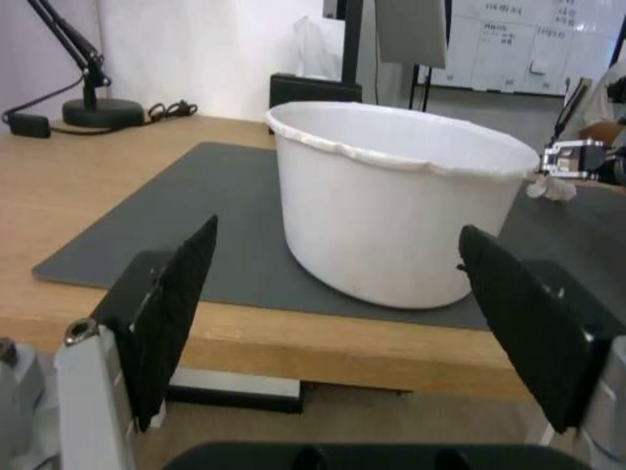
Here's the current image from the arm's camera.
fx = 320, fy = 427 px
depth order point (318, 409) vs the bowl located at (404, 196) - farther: point (318, 409)
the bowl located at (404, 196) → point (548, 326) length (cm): 12.2
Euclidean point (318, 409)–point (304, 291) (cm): 100.8
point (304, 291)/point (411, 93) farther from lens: point (411, 93)
